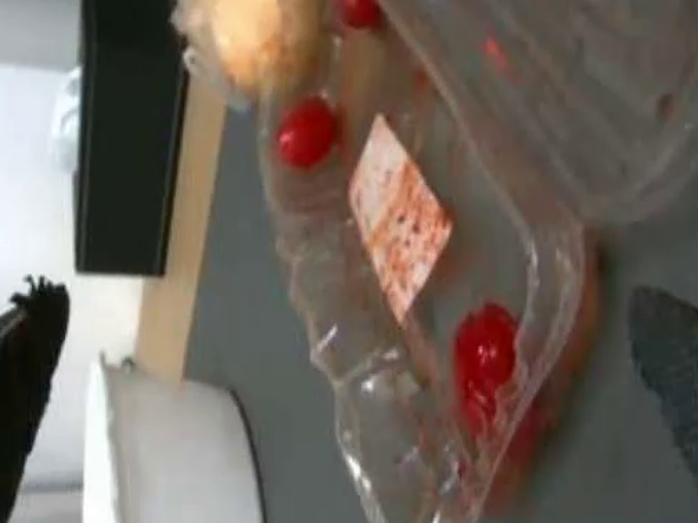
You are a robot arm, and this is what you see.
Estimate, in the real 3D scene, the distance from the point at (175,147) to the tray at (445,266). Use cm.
46.8
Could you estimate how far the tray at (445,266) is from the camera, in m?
0.228
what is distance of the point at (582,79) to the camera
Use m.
0.184
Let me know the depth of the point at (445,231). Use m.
0.226
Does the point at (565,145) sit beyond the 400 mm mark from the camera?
No
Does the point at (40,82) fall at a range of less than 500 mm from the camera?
No
